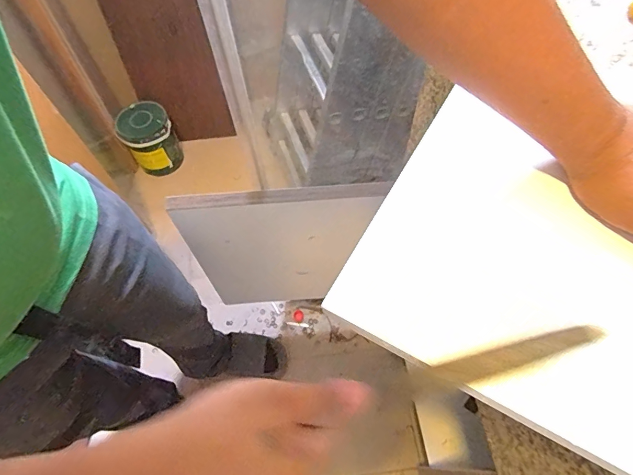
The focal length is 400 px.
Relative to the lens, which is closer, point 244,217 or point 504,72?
point 504,72

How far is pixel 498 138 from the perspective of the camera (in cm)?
31.0

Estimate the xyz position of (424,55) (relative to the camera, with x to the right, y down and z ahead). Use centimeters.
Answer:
(7.2, -12.1, 26.4)

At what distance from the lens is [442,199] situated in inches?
14.17

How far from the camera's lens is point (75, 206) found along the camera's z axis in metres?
0.48

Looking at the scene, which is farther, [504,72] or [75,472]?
[504,72]

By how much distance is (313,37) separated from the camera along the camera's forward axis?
114.0 cm

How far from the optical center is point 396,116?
1006mm

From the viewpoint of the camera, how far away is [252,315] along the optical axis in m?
1.21

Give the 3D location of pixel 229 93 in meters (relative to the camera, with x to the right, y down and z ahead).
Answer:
(-0.115, -0.192, 0.528)

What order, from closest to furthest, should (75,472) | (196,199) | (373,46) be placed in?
(75,472) → (196,199) → (373,46)

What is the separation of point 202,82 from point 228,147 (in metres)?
0.25

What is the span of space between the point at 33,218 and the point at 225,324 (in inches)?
37.87

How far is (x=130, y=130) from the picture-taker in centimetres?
134.6

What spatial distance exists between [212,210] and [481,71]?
512 mm

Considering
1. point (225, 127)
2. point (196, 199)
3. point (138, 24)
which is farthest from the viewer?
point (225, 127)

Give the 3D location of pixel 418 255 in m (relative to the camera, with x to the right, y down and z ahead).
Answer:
(0.097, 0.017, 0.378)

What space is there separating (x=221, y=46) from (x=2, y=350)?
0.39 metres

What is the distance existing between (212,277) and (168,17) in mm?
874

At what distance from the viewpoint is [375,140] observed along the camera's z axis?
3.572 feet

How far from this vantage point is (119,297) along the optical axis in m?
0.54

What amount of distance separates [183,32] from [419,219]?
3.974ft

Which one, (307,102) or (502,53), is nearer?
(502,53)
